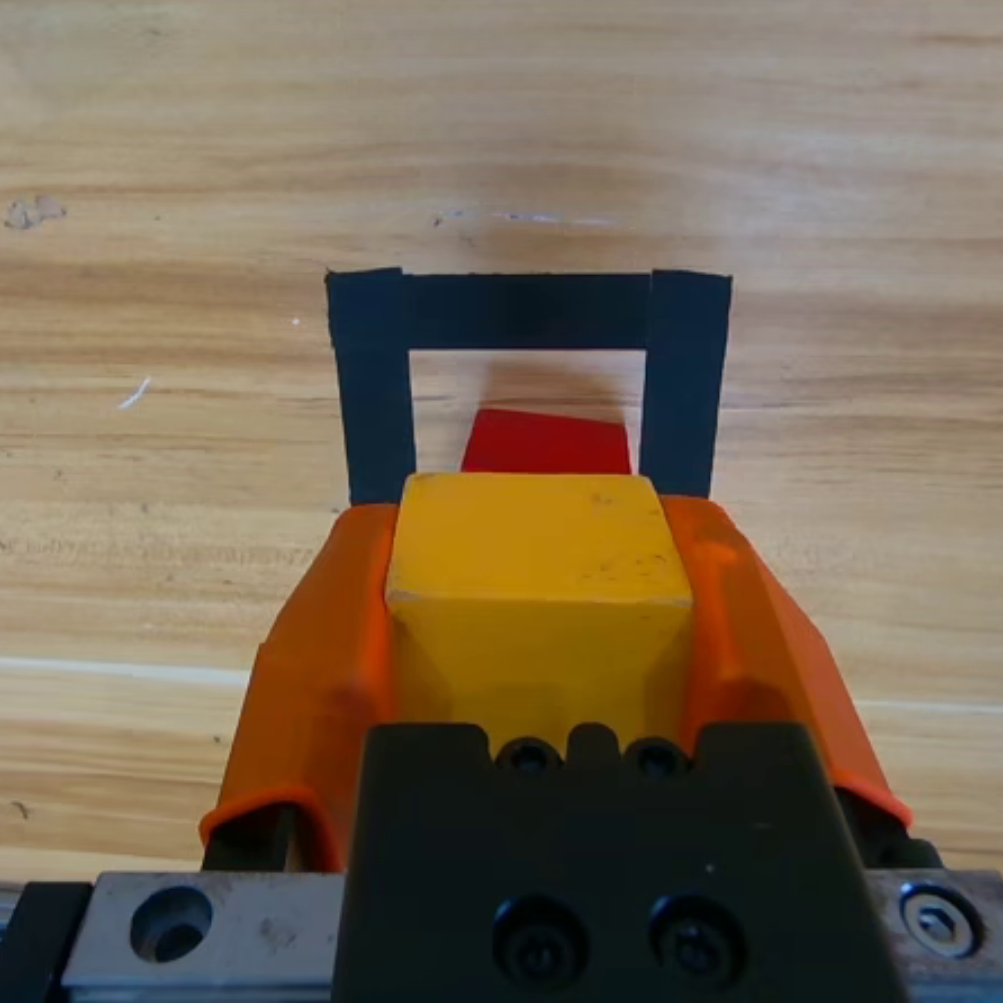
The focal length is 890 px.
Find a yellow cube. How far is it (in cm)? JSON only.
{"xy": [538, 576], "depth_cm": 11.8}
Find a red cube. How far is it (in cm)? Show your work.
Location: (549, 441)
Edge pixels: (472, 438), (629, 445)
Apparent span = sqrt((629 - 472)^2 + (445 - 438)^2) = 157 px
Actual span: about 4.1 cm
Distance from the camera = focal length * actual span / apparent span = 890 * 4.1 / 157 = 23.2 cm
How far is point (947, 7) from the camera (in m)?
0.187
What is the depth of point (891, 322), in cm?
21.8
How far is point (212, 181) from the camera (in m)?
0.219
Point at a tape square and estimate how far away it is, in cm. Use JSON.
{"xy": [369, 385], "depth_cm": 23.9}
